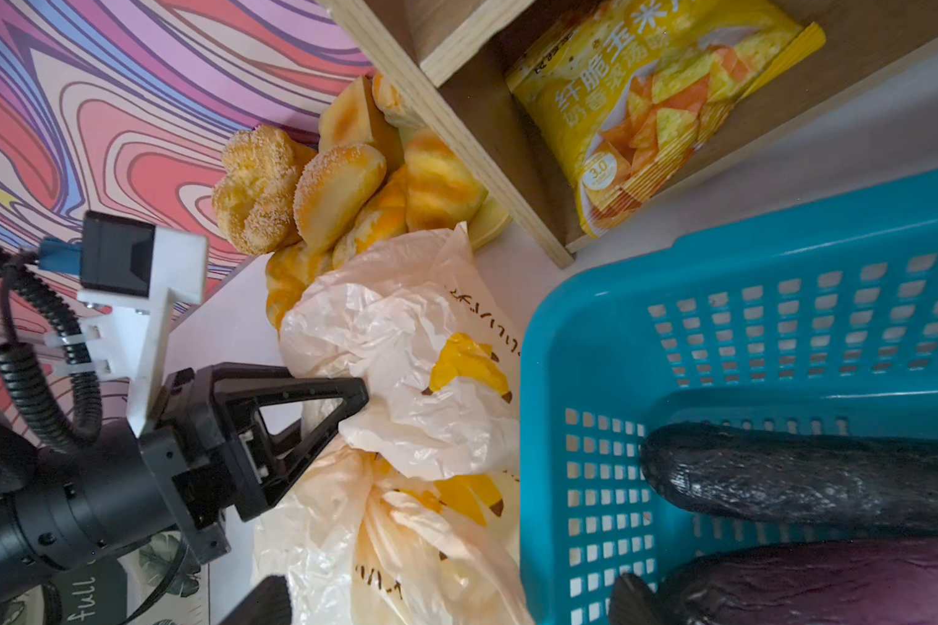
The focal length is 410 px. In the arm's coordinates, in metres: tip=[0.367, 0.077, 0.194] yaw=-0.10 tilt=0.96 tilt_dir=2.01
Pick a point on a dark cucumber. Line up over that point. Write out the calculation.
Dark cucumber: pixel (842, 479)
Spot straight below the gripper: (577, 555)
Offset right in the picture: about 0.091 m
Offset up in the picture: about 0.026 m
Picture right, in the arm's axes = (cos(yaw), sin(yaw)) = (cos(-0.10), sin(-0.10)) = (0.995, -0.100)
Picture up, in the arm's axes = (-sin(yaw), cos(yaw)) = (0.100, 0.995)
Move = offset right * picture right + offset up * picture up = 0.091 * (0.995, -0.100) + 0.026 * (0.100, 0.995) = (0.093, 0.017) m
New position = tip + move = (0.367, 0.077) + (0.093, 0.017) = (0.460, 0.094) m
Length of the move = sqrt(0.093^2 + 0.017^2) = 0.095 m
Lined up to begin with (within 0.02 m)? 0.095 >= 0.02, so no
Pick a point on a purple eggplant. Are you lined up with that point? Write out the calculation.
Purple eggplant: pixel (874, 594)
Spot straight below the gripper: (577, 555)
Offset right in the picture: about 0.092 m
Offset up in the picture: about -0.012 m
Picture right, in the arm's axes = (cos(yaw), sin(yaw)) = (cos(-0.10), sin(-0.10)) = (0.995, -0.100)
Picture up, in the arm's axes = (-sin(yaw), cos(yaw)) = (0.100, 0.995)
Move = offset right * picture right + offset up * picture up = 0.092 * (0.995, -0.100) + (-0.012) * (0.100, 0.995) = (0.090, -0.021) m
New position = tip + move = (0.367, 0.077) + (0.090, -0.021) = (0.457, 0.056) m
Length of the move = sqrt(0.090^2 + (-0.021)^2) = 0.092 m
Lined up (within 0.02 m)? 0.092 >= 0.02, so no
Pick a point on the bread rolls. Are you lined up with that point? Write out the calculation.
Bread rolls: pixel (329, 190)
Spot straight below the gripper: (577, 555)
Offset right in the picture: about -0.187 m
Offset up in the picture: about 0.252 m
Picture right, in the arm's axes = (cos(yaw), sin(yaw)) = (cos(-0.10), sin(-0.10)) = (0.995, -0.100)
Picture up, in the arm's axes = (-sin(yaw), cos(yaw)) = (0.100, 0.995)
Move = offset right * picture right + offset up * picture up = -0.187 * (0.995, -0.100) + 0.252 * (0.100, 0.995) = (-0.161, 0.269) m
New position = tip + move = (0.367, 0.077) + (-0.161, 0.269) = (0.206, 0.346) m
Length of the move = sqrt((-0.161)^2 + 0.269^2) = 0.313 m
Lined up (within 0.02 m)? 0.313 >= 0.02, so no
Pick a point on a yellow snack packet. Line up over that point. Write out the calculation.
Yellow snack packet: pixel (662, 100)
Spot straight below the gripper: (577, 555)
Offset right in the picture: about 0.057 m
Offset up in the picture: about 0.215 m
Picture right, in the arm's axes = (cos(yaw), sin(yaw)) = (cos(-0.10), sin(-0.10)) = (0.995, -0.100)
Picture up, in the arm's axes = (-sin(yaw), cos(yaw)) = (0.100, 0.995)
Move = offset right * picture right + offset up * picture up = 0.057 * (0.995, -0.100) + 0.215 * (0.100, 0.995) = (0.078, 0.208) m
New position = tip + move = (0.367, 0.077) + (0.078, 0.208) = (0.445, 0.285) m
Length of the move = sqrt(0.078^2 + 0.208^2) = 0.222 m
Lined up to begin with (within 0.02 m)? 0.222 >= 0.02, so no
